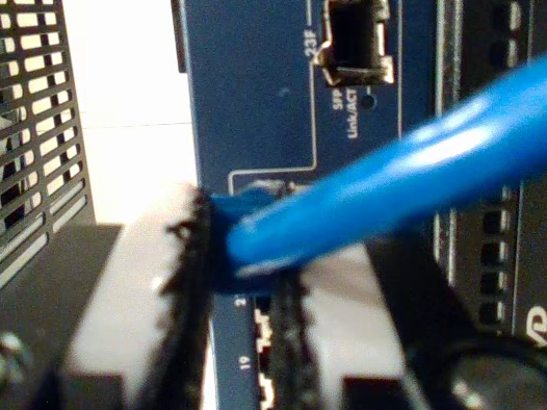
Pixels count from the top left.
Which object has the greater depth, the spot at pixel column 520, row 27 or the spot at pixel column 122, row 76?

The spot at pixel column 122, row 76 sits farther back.

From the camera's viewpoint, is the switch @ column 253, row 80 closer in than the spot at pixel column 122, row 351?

no

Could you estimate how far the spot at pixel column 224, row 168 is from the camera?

Maybe 12.3 cm.

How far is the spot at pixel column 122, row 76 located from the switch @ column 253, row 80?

Around 75.6 cm, point to point.

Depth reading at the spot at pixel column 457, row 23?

10.6 cm or so.

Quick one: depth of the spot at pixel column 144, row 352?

About 6.7 cm.

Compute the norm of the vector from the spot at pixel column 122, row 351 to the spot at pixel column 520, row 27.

approx 8.1 cm

